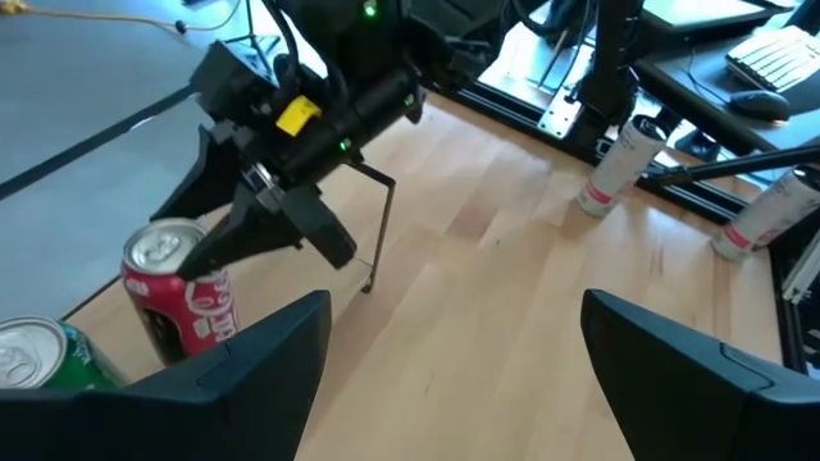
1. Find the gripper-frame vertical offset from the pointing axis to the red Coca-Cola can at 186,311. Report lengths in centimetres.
9.2 down
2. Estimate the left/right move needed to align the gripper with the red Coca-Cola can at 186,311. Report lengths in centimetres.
16.8 left
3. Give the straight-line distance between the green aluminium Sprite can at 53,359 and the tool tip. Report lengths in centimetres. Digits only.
25.7
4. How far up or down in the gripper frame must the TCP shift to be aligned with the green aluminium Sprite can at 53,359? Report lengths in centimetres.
9.3 down
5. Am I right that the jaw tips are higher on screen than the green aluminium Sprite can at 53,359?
yes
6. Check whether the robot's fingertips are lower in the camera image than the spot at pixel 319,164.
yes
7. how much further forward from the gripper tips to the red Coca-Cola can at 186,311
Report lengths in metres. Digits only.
0.153
